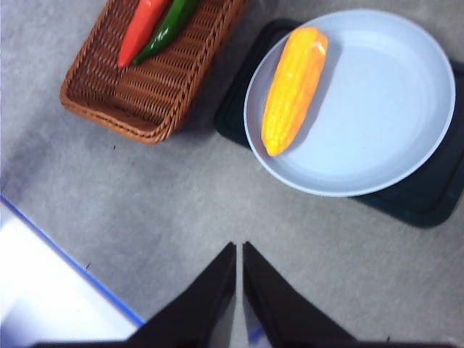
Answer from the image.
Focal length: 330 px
Do you know how wide the corn is? [millimetres] Answer in JSON. Answer: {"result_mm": 43}
Please, the length of the corn? [millimetres] Answer in JSON. Answer: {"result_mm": 138}
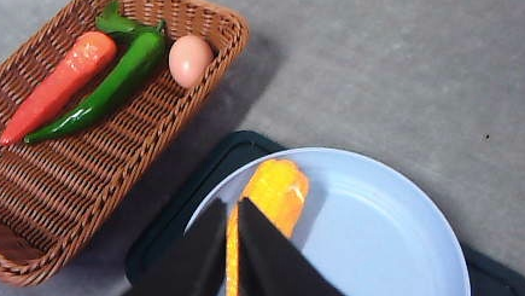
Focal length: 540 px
Please, the length of the carrot @ (94, 48)? [millimetres] Answer in JSON. Answer: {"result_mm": 139}
